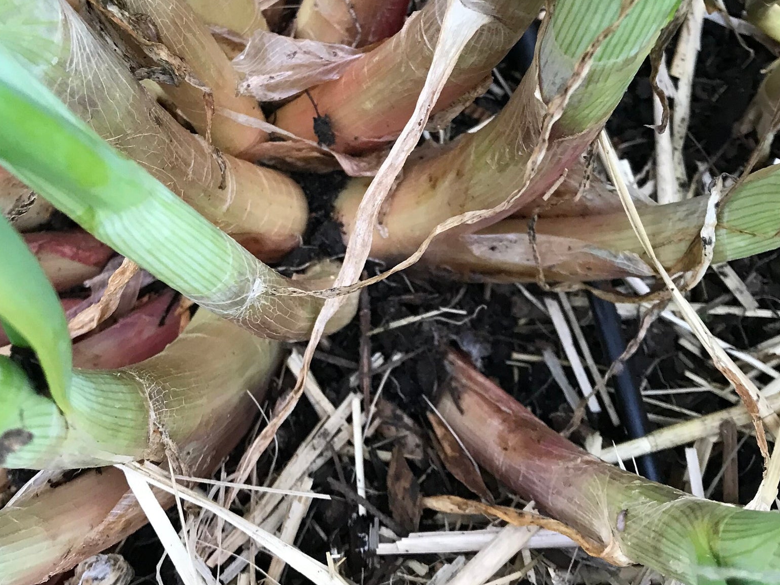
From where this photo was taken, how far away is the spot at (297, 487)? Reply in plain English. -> Roughly 32.5 centimeters.
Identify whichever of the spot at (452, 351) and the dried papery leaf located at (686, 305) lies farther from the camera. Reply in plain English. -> The spot at (452, 351), by depth.
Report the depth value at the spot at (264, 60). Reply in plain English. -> Roughly 29.2 centimeters.
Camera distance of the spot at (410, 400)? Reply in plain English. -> About 33.2 centimeters.
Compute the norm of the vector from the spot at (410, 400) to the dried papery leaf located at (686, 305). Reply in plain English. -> About 10.8 centimeters.
